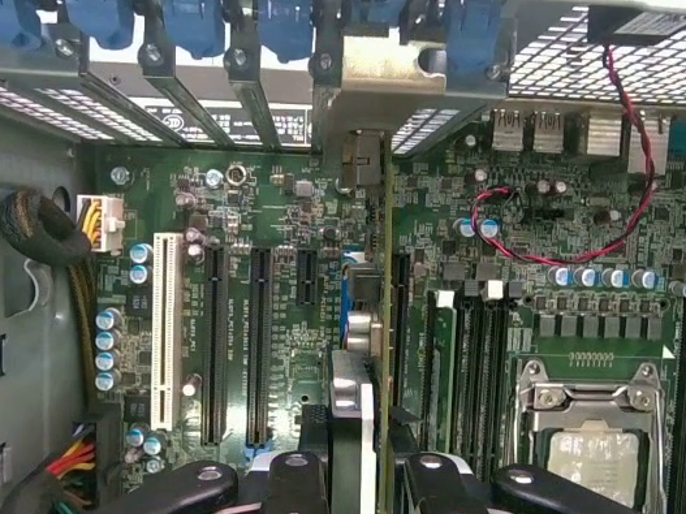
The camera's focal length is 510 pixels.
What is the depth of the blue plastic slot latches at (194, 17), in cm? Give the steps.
Real span ≈ 1.2 cm
Edges: (166, 21), (220, 14)
Apparent span = √((220 − 166)² + (21 − 14)²) = 54 px
Distance = focal length × real span / apparent span = 510 × 1.2 / 54 = 11.3 cm
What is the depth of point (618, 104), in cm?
19.9
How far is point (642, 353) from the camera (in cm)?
24.2
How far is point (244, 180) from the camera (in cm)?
22.9
